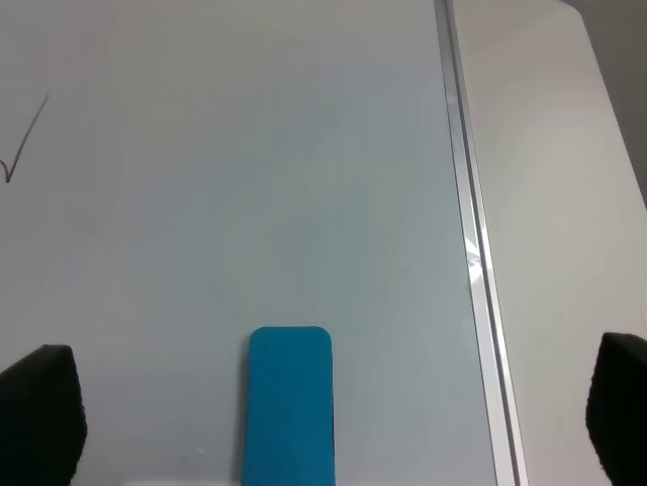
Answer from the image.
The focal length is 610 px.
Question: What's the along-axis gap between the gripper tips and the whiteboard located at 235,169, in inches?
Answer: 15.0

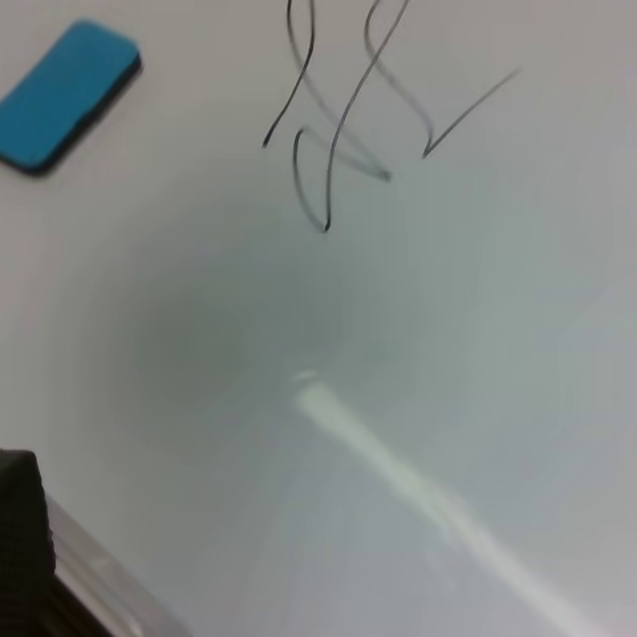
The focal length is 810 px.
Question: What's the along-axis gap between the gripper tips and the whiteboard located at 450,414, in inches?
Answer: 11.7

